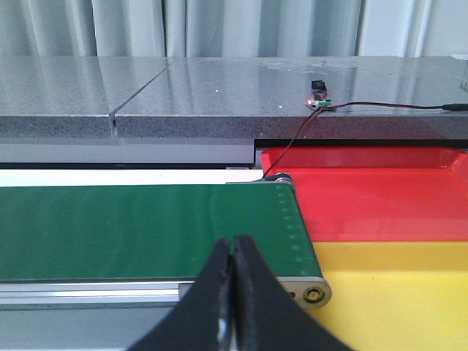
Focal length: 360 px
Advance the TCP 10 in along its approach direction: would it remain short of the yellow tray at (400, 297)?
No
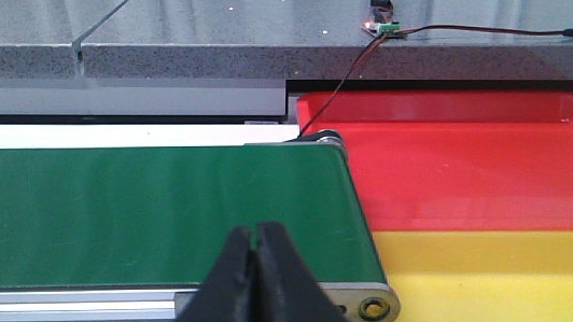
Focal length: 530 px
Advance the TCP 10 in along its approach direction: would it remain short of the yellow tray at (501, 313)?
No
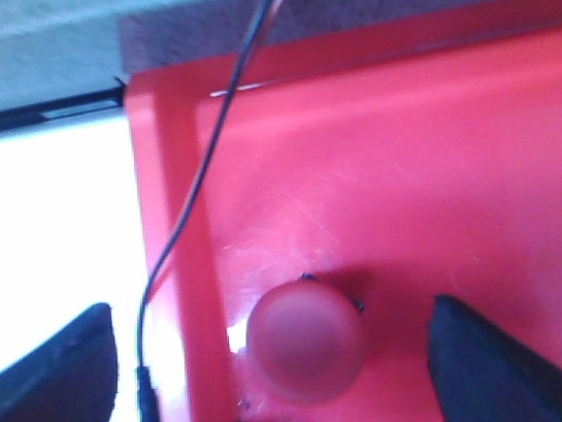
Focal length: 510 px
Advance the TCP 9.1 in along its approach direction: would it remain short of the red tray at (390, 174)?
No
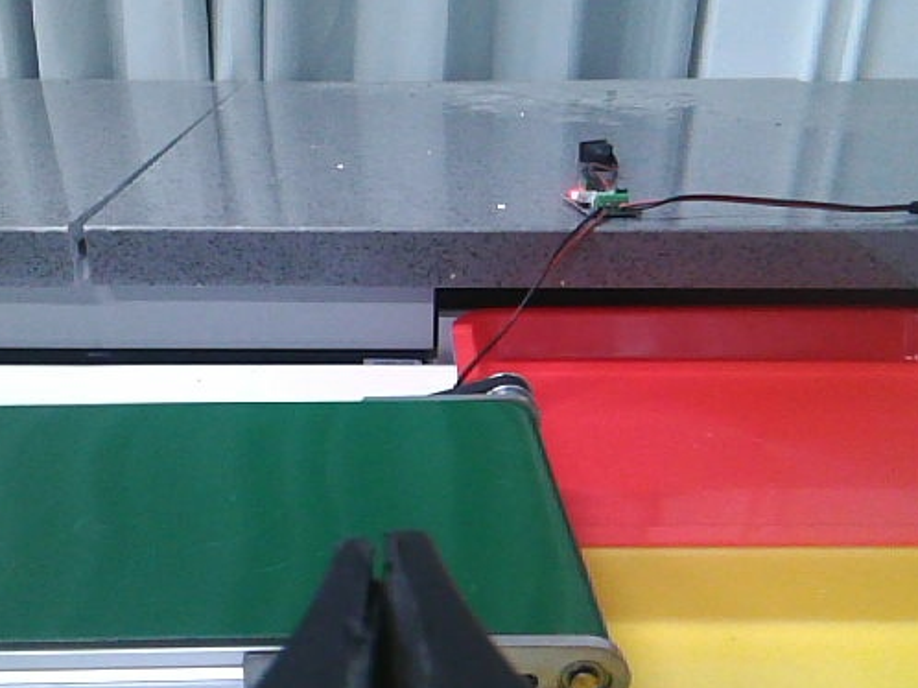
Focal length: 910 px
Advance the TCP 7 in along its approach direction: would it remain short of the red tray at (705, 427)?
Yes
